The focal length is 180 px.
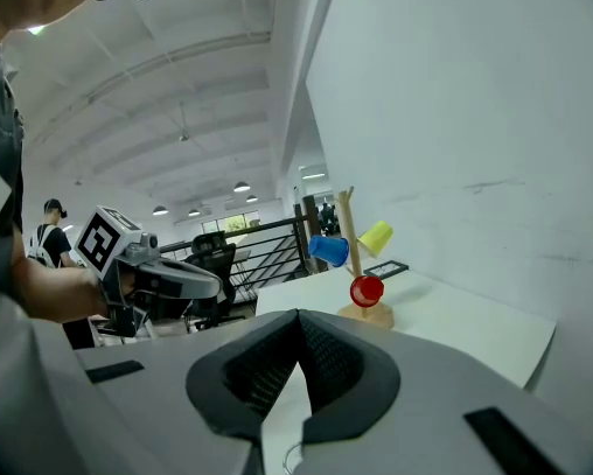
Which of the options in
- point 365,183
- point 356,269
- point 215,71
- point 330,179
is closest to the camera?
point 356,269

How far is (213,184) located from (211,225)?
1182mm

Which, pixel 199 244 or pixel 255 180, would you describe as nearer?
pixel 199 244

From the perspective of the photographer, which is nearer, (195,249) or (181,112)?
(195,249)

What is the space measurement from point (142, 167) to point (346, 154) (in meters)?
5.47

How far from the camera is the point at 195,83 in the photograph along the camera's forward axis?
2.08 m

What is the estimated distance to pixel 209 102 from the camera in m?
2.58

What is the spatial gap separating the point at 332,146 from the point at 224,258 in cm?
128.7

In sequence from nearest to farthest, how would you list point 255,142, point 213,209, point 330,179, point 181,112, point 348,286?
point 348,286, point 330,179, point 181,112, point 255,142, point 213,209

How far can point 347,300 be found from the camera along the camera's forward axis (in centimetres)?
55.7

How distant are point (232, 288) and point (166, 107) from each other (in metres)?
3.44

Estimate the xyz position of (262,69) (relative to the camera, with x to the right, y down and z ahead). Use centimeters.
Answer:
(-59.1, -276.7, 218.3)

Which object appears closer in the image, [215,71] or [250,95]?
[215,71]

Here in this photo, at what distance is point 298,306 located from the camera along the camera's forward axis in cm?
59.8

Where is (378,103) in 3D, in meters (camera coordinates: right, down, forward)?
(0.315, -0.513, 0.532)

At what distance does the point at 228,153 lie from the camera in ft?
14.62

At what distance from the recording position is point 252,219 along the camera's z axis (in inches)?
186.24

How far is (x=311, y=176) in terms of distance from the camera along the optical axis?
466.0 cm

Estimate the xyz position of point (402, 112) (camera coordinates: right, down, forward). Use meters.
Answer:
(0.348, -0.409, 0.447)

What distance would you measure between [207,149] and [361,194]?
4635 millimetres

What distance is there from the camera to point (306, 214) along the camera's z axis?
96.30 inches

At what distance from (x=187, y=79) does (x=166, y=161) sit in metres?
2.67

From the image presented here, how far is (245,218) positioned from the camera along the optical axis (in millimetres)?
4713
